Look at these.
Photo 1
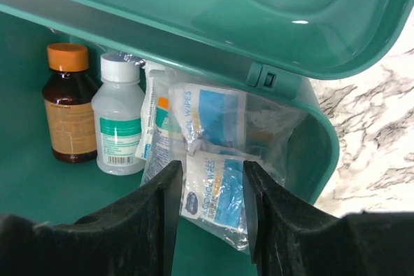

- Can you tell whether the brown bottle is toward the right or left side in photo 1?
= left
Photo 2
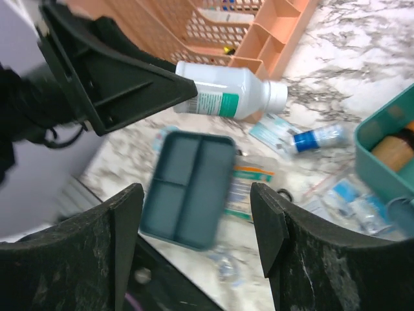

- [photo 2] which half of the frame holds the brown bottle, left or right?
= right
